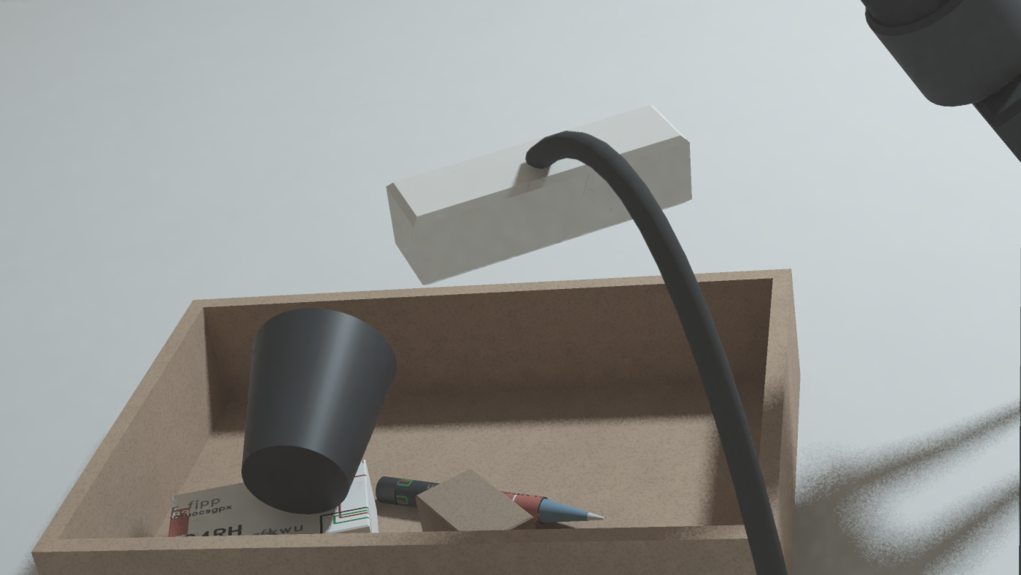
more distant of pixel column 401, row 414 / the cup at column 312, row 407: pixel column 401, row 414
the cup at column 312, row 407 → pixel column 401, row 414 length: 18 centimeters
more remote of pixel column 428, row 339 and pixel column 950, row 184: pixel column 950, row 184
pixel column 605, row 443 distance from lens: 104 centimeters
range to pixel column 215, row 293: 129 centimeters
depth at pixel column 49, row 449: 113 centimeters
